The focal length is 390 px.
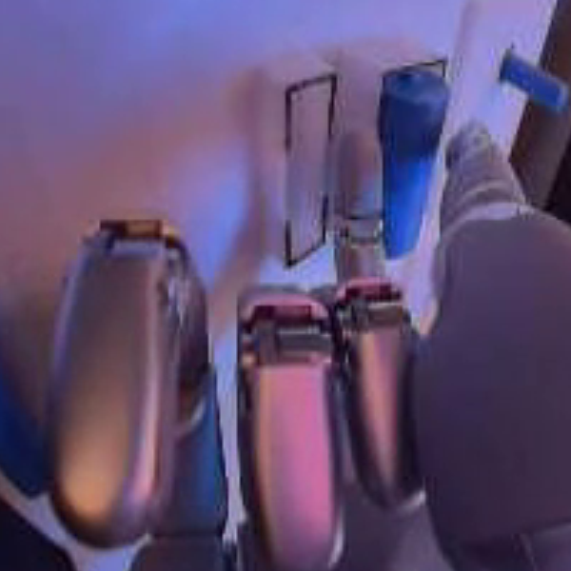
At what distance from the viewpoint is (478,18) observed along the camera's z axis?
165mm

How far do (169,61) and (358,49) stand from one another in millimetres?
69

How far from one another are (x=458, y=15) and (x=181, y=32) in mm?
136

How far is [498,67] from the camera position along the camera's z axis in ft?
0.656

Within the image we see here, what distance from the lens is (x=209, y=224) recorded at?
4.93 inches

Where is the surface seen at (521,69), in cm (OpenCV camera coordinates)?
(13.5, -10.6, 18.6)

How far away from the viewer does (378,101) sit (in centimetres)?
12.1

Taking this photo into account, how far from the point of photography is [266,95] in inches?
4.36

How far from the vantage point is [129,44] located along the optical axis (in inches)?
3.29

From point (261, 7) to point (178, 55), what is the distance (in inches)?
1.02

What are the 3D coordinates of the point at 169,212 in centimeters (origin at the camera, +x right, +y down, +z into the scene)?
(-3.4, -1.6, 11.3)

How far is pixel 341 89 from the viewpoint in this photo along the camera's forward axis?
4.57 inches

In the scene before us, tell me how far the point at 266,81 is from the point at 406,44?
0.229ft

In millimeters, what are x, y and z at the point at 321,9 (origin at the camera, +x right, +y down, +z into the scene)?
(7, -69, 111)

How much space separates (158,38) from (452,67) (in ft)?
0.480

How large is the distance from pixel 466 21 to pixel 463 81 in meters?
0.029

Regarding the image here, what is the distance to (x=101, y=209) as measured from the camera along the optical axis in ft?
0.323

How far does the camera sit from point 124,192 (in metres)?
0.101
